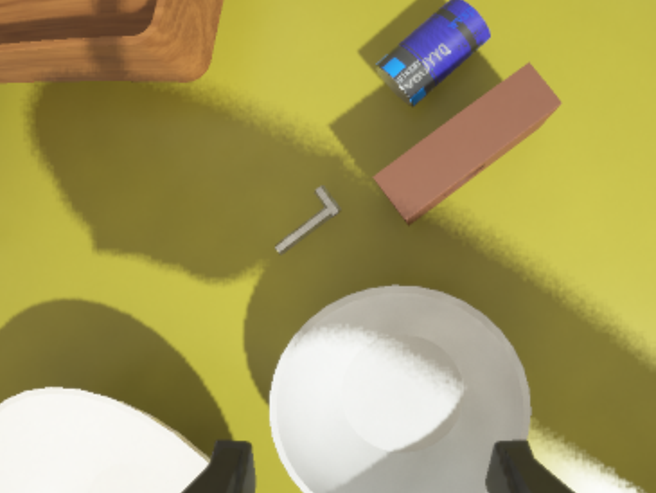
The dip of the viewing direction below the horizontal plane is 80 deg.
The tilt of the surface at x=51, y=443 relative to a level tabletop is 44 deg.
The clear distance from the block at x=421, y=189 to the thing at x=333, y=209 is 2.1 centimetres.
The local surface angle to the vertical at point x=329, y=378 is 50 deg.
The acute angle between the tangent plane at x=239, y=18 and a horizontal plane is 0 deg.
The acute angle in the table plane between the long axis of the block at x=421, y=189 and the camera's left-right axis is 37 deg.
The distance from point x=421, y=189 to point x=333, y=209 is 5.7 centimetres.
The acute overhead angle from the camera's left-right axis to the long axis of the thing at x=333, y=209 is 36 deg.
